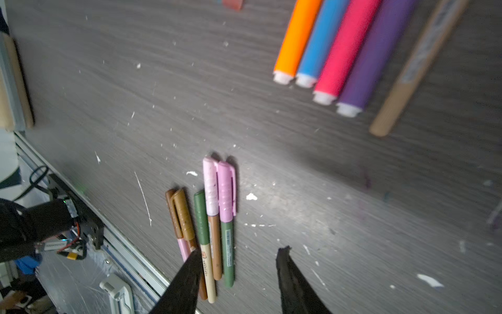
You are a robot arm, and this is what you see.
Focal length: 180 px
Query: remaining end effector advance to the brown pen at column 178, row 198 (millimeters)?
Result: The brown pen at column 178, row 198 is 104 mm ahead.
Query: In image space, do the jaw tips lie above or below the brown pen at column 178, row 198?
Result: In the image, the jaw tips are below the brown pen at column 178, row 198.
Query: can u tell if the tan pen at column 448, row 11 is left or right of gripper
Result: From what I can see, right.
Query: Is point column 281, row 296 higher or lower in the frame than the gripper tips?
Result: In the frame, point column 281, row 296 appears lower than the gripper tips.
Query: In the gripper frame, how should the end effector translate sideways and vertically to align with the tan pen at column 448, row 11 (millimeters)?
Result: To center the tan pen at column 448, row 11 on the tool axis, the gripper moves 102 mm to the right and 109 mm up.
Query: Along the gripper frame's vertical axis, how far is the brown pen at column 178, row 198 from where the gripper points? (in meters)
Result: For the arm to point straight at the brown pen at column 178, row 198, its up/down shift in the gripper's own frame is 0.045 m down.
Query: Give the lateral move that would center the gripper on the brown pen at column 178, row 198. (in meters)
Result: For the brown pen at column 178, row 198: 0.071 m to the left.
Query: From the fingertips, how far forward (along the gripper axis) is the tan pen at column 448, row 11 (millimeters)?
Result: The tan pen at column 448, row 11: 44 mm.
